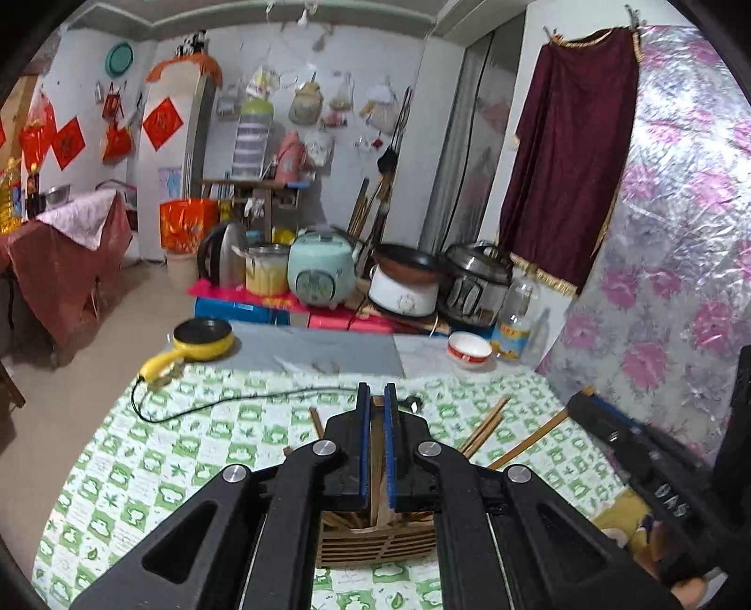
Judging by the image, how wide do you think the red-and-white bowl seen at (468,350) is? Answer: 117 millimeters
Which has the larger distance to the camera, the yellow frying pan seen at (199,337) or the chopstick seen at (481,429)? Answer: the yellow frying pan
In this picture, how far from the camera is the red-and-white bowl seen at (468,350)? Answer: 709 millimeters
